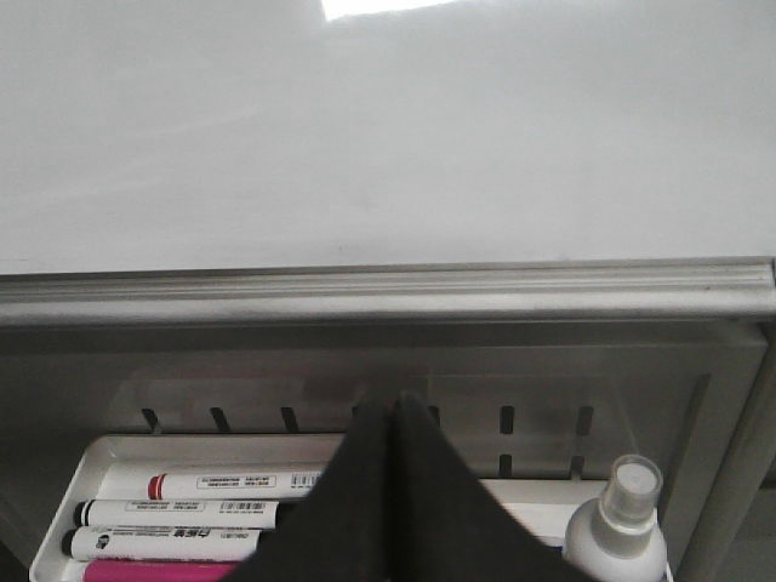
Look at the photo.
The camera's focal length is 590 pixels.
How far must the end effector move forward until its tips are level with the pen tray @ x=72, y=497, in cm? That'd be 16.7 centimetres.
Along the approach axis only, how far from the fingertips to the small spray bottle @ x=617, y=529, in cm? Approximately 10.3 centimetres.
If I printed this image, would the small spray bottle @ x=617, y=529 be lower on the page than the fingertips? Yes.
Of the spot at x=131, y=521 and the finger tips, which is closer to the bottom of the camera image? The spot at x=131, y=521 is nearer the bottom of the camera image than the finger tips.
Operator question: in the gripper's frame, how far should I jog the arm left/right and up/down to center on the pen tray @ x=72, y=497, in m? You'd move 0.173 metres left and 0.155 metres down.
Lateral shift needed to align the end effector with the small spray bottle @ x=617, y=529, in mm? Probably 97 millimetres right.
